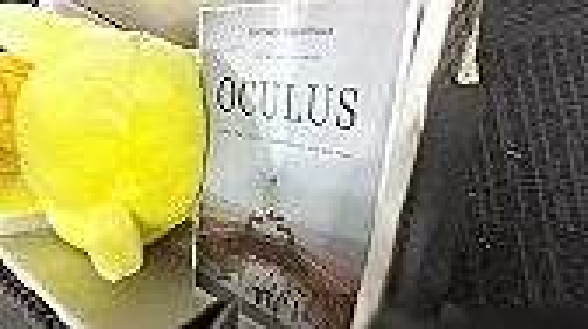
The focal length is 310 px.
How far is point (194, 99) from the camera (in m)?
0.25
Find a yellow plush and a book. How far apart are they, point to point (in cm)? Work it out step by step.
Yellow plush: at (131, 138), depth: about 22.9 cm
Book: at (320, 71), depth: about 19.8 cm
Offset in the image plane: about 14.4 cm
Depth offset = 22.9 - 19.8 = 3.1 cm
Distance = sqrt(offset in the image plane^2 + depth offset^2) = sqrt(14.4^2 + 3.1^2) = 14.7 cm
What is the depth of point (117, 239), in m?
0.24
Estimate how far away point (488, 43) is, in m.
0.27
